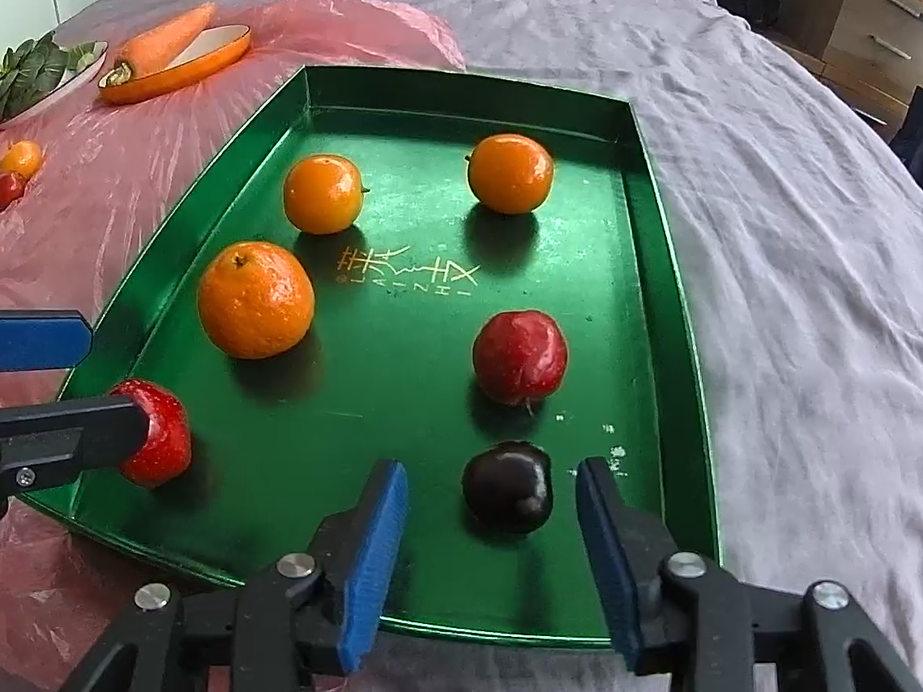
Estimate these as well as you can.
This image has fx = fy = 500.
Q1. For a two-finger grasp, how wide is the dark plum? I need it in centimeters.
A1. Around 2.7cm.

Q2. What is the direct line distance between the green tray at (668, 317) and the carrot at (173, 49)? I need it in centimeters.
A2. Around 52.5cm.

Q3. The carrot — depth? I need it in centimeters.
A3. Around 37.3cm.

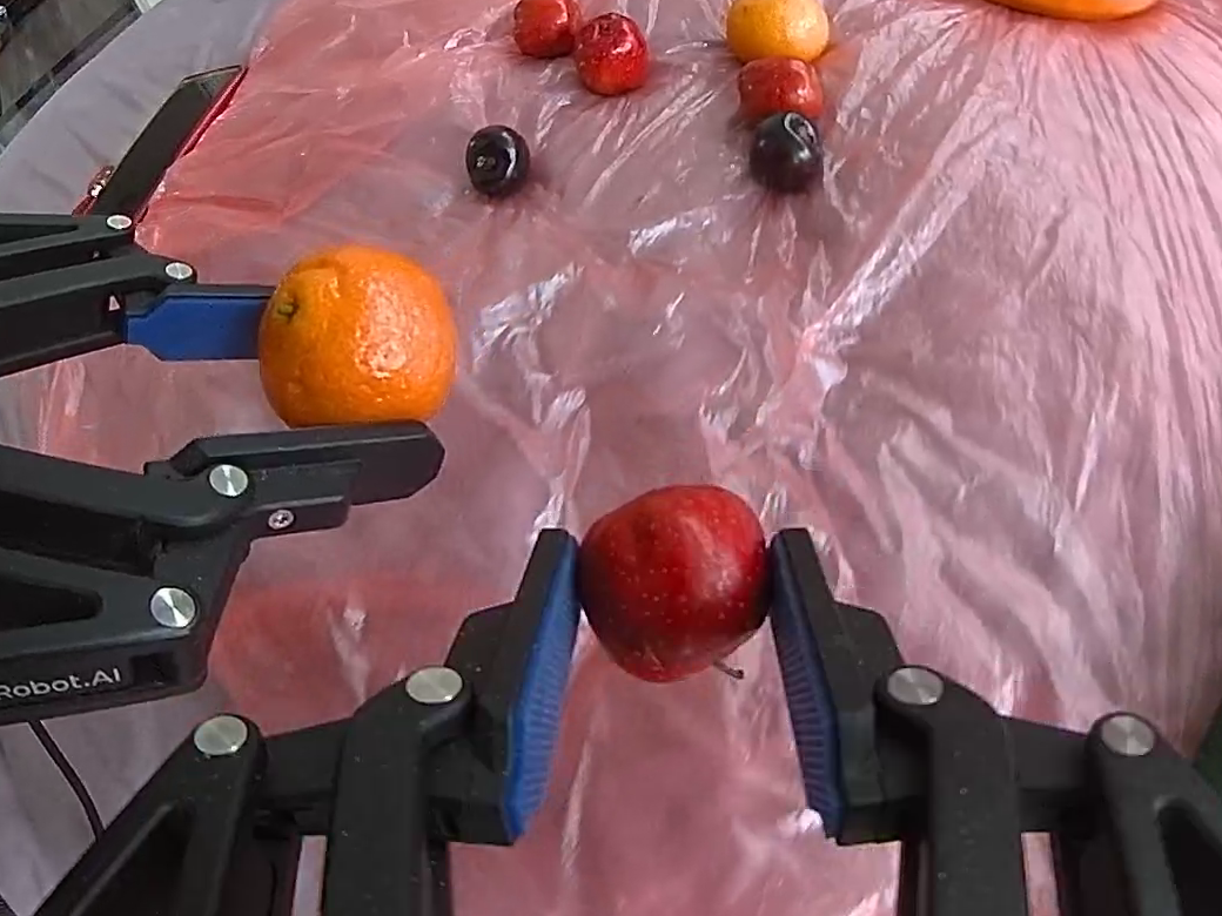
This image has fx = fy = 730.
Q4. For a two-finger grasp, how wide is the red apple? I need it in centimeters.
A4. Around 3.0cm.

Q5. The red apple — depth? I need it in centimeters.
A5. Around 10.6cm.

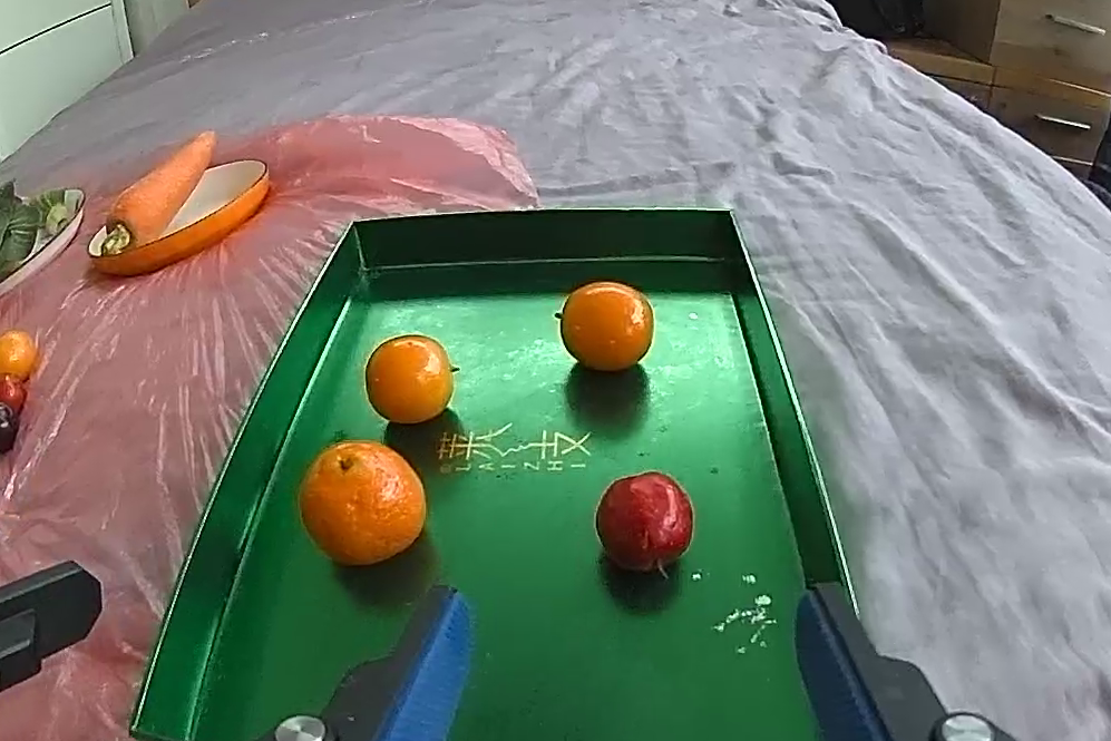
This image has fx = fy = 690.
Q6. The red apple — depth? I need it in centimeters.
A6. Around 22.1cm.

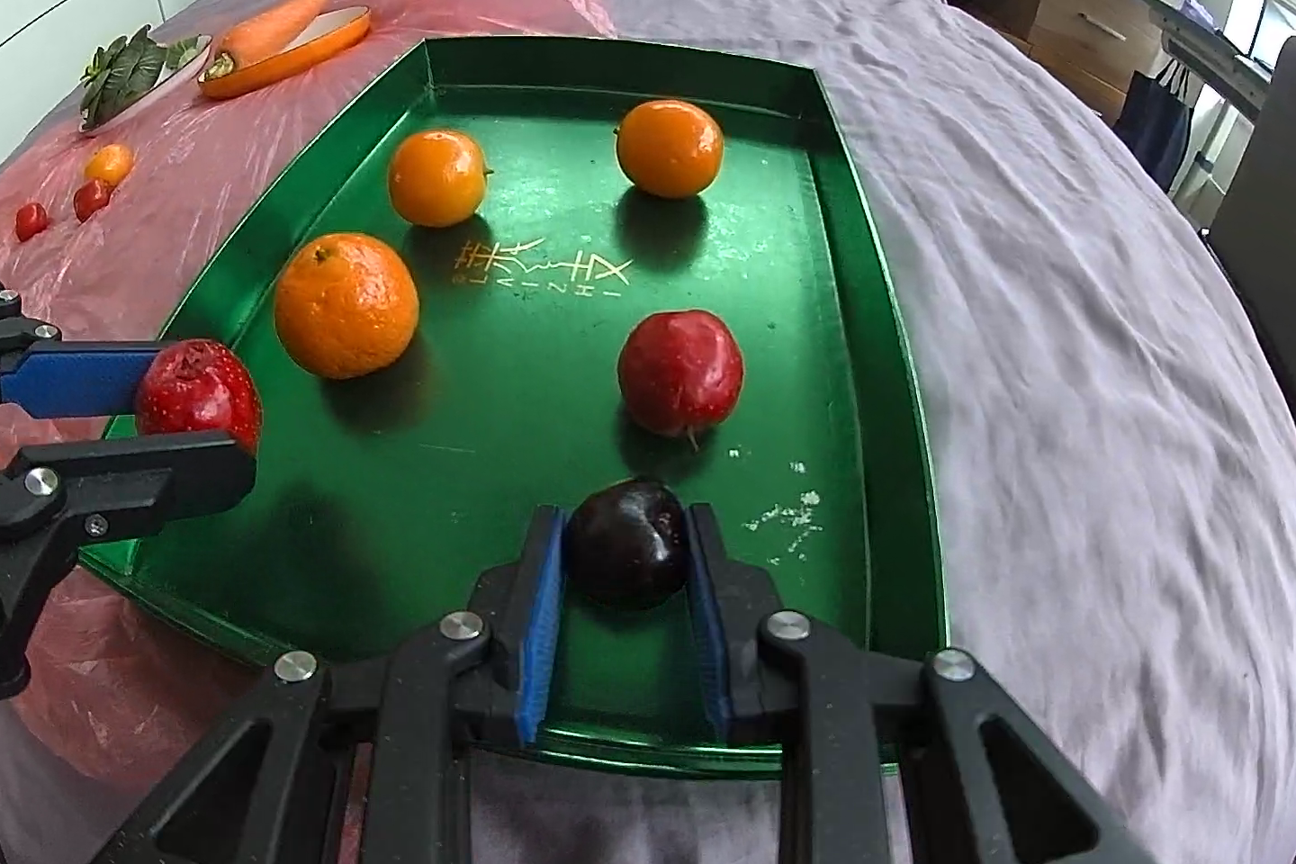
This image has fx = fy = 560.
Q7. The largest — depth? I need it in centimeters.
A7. Around 13.6cm.

